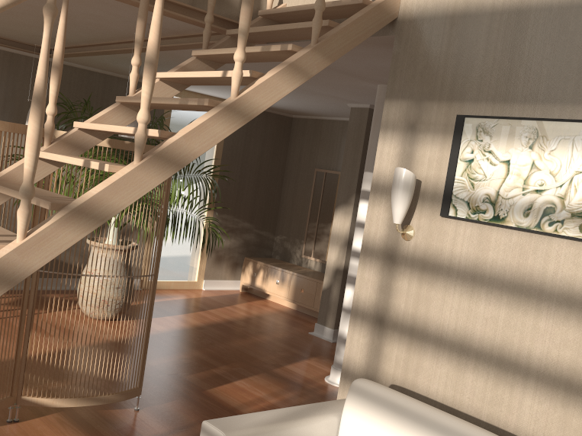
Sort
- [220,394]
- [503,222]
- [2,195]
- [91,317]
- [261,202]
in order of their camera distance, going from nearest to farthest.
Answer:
[503,222] → [2,195] → [220,394] → [91,317] → [261,202]

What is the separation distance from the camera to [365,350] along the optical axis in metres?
3.54

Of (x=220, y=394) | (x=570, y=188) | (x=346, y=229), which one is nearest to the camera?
(x=570, y=188)

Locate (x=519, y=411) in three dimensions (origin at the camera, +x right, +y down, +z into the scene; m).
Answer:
(0.98, 0.83, 2.88)

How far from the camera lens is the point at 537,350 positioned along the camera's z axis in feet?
9.32

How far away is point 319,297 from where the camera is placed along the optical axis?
772cm

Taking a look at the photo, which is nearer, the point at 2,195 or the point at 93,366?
the point at 2,195

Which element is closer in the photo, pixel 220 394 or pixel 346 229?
pixel 220 394

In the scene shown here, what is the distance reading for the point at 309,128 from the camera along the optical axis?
29.2ft

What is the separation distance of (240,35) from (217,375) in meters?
3.01

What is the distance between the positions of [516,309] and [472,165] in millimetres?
688

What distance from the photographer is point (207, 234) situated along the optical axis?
27.9 feet

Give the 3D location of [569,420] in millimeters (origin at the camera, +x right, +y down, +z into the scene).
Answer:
(1123, 817, 2721)

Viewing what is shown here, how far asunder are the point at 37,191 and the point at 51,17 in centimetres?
85

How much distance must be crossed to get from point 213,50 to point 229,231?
5.19m

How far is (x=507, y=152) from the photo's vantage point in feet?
9.83

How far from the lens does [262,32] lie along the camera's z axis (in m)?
3.73

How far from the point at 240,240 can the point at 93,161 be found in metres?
6.12

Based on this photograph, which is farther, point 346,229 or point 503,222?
point 346,229

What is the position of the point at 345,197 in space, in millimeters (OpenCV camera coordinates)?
(548, -205, 6850)

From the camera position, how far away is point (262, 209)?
9.03 metres

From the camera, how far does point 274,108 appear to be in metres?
8.57

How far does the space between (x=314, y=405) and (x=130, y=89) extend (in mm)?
1912
